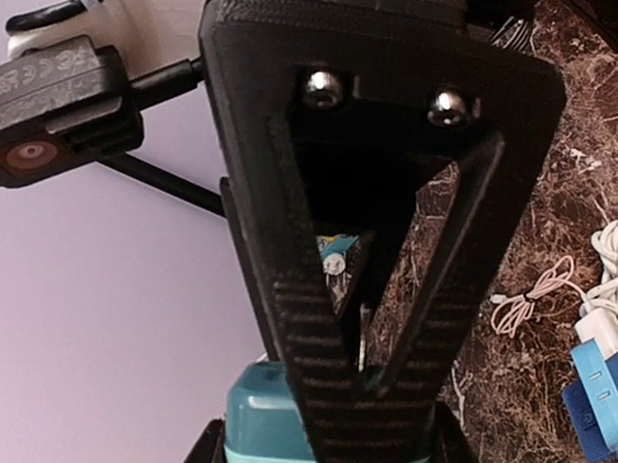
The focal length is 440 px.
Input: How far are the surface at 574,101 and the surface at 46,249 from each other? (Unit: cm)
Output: Roughly 80.0 centimeters in a straight line.
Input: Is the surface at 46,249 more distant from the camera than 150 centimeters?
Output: No.
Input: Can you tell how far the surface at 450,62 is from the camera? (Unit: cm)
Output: It's about 6.6 centimeters away.
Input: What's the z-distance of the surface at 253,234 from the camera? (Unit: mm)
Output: Around 67 millimeters.
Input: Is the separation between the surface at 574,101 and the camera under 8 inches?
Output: No.
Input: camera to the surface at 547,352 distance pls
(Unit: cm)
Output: Roughly 35.9 centimeters.
